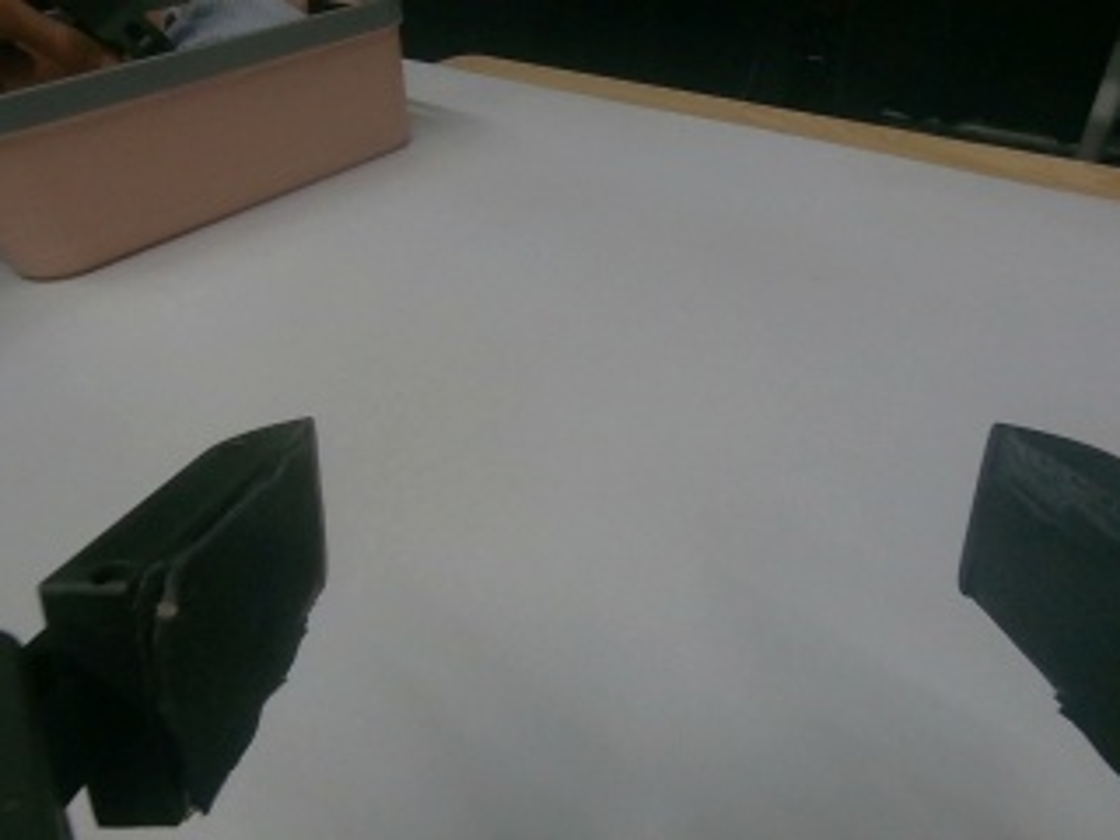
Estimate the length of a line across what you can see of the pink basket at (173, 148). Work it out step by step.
True size ≈ 8.7 cm
Edge pixels: (141, 59), (177, 234)
Size in pixels = √((177 − 141)² + (234 − 59)²) = 179 px
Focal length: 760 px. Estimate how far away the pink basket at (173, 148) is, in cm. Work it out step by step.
Distance from the camera = focal length × true size / size in pixels = 760 × 8.7 / 179 = 36.9 cm
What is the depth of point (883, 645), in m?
0.192
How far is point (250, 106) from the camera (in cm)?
40.6
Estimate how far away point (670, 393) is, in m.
0.277
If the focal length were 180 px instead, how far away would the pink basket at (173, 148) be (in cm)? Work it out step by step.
Distance from the camera = focal length × true size / size in pixels = 180 × 8.7 / 179 = 8.7 cm
